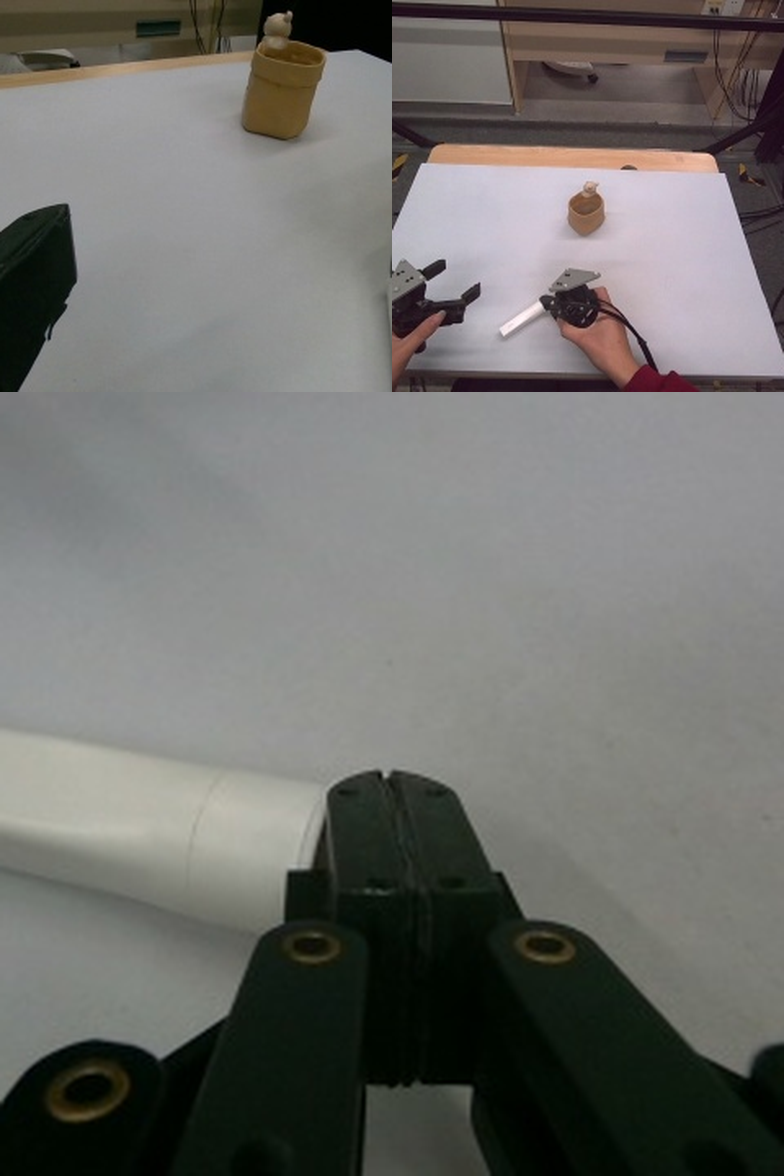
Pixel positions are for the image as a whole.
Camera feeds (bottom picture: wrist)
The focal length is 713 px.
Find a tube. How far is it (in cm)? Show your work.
Location: (60, 818)
Opposite edges: (55, 880), (80, 742)
Size in the image = √((80 − 55)² + (880 − 742)²) = 140 px
True size ≈ 2.3 cm
Distance from the camera = focal length × true size ÷ size in the image = 713 × 2.3 ÷ 140 = 11.7 cm
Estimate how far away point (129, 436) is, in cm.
20.0
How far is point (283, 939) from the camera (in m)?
0.07
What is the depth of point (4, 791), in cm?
11.3
